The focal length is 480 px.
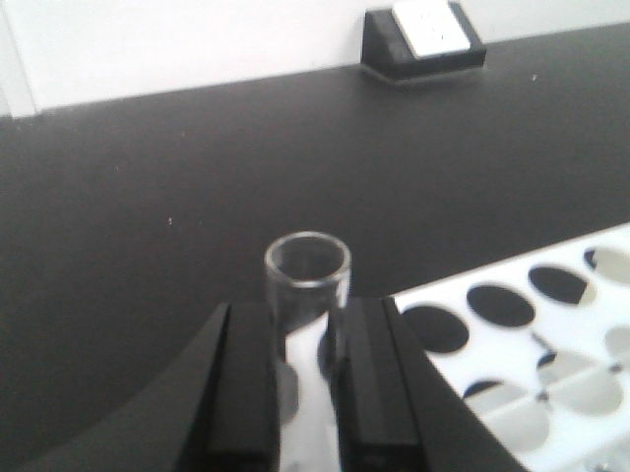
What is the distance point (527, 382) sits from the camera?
0.146 metres

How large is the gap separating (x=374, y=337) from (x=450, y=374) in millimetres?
68

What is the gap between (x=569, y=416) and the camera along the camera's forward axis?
0.137 meters

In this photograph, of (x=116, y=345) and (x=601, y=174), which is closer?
(x=116, y=345)

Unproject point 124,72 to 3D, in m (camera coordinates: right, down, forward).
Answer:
(-0.211, -0.169, 0.578)

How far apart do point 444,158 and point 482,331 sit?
0.322m

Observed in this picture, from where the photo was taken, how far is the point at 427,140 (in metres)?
0.494

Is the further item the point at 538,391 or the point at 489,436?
the point at 538,391

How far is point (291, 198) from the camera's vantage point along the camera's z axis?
404mm

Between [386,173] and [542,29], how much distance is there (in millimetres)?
560

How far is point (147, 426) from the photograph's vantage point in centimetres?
6.8

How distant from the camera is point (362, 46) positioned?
2.244ft

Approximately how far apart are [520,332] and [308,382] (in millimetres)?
88

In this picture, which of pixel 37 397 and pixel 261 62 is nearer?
pixel 37 397

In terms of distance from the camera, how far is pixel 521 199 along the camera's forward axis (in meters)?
0.404

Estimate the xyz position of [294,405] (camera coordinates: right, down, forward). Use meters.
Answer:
(-0.002, 0.045, 0.114)

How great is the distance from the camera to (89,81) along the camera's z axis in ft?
1.860

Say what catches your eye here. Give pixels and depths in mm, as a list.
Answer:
- socket (424,29): 653 mm
- rack (512,339): 159 mm
